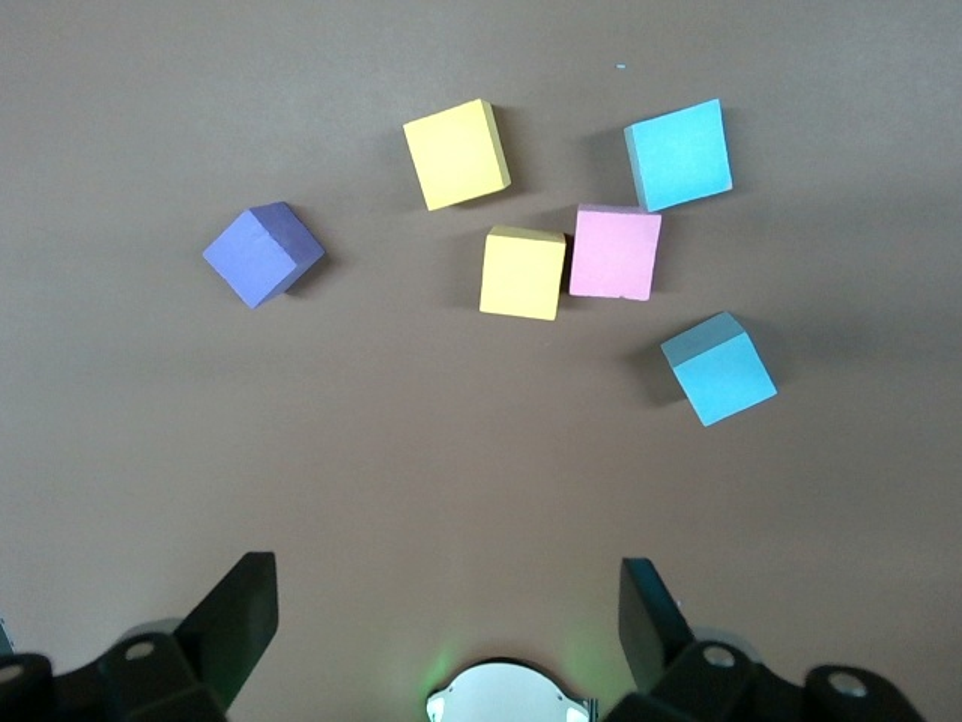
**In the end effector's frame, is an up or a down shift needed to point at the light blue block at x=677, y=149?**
Move the gripper up.

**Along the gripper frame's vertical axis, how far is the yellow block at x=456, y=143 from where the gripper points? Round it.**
The gripper should go 8 inches up.

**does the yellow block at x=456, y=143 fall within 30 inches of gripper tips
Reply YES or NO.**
YES.

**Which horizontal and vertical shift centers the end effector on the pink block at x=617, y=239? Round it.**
4 inches right and 5 inches up, roughly.

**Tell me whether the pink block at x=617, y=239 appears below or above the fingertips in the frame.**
In the frame, the pink block at x=617, y=239 is above the fingertips.

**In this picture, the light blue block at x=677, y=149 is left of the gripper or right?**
Right!

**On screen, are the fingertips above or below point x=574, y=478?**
The fingertips appear below point x=574, y=478 in the photo.

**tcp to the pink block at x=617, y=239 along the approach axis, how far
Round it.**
The pink block at x=617, y=239 is 11 inches ahead.

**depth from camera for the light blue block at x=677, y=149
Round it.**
It's roughly 16 inches from the lens.

